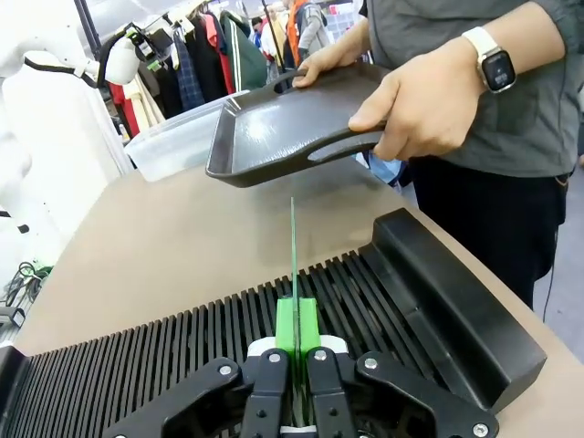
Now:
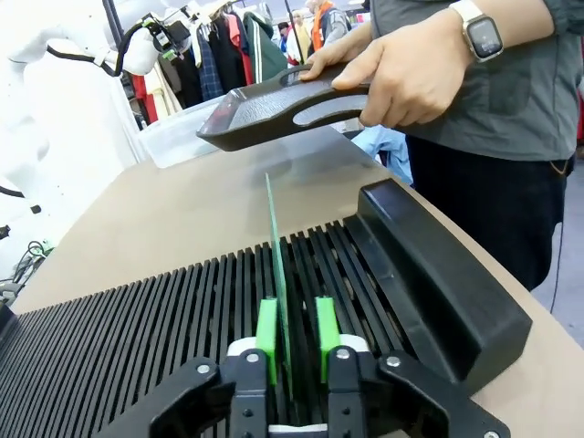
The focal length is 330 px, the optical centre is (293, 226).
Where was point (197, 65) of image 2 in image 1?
[175, 67]
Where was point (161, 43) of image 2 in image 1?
[145, 53]
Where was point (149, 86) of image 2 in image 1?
[127, 90]
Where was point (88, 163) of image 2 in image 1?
[69, 173]
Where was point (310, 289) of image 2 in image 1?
[340, 324]
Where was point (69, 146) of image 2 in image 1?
[49, 156]
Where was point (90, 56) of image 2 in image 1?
[70, 67]
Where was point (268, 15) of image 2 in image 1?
[244, 14]
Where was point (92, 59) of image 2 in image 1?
[72, 71]
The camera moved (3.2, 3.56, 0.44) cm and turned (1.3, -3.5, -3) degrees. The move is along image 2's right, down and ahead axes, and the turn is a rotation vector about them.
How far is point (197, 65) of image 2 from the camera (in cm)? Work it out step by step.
Same point in image 1: (175, 67)
Lens distortion: too large to triangulate
Depth by eye ≈ 169.8 cm
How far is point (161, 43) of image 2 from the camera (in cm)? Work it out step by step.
Same point in image 1: (145, 53)
Lens distortion: too large to triangulate
Depth by eye ≈ 64.6 cm
